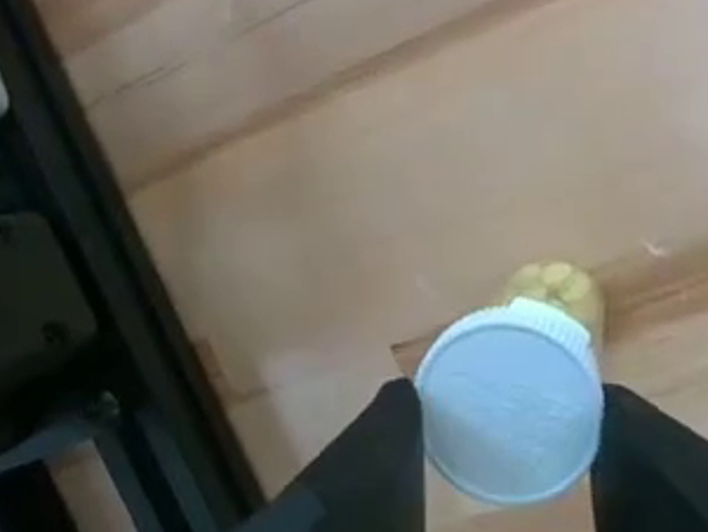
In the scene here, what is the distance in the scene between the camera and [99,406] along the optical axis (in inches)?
6.54

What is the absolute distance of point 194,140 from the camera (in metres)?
0.172

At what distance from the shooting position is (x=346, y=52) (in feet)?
0.520

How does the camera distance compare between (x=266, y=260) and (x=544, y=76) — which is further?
(x=266, y=260)

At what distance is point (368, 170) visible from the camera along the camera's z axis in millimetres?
162

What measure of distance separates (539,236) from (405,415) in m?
0.073

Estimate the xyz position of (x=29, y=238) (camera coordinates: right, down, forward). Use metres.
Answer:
(-0.063, -0.005, 0.158)

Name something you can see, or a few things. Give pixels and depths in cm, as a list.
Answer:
- small yellowish bottle (509, 408): 9.7 cm

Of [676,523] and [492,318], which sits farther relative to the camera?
[492,318]

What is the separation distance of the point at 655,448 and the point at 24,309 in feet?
0.391

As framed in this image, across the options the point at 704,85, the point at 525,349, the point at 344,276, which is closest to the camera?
the point at 525,349

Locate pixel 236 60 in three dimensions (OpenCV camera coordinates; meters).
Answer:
(-0.024, -0.043, 0.166)

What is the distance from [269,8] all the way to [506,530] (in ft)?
0.410

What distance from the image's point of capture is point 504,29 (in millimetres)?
148

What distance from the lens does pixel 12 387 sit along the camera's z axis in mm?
151

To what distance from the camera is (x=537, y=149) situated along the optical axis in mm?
151

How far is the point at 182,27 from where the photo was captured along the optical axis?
0.551ft
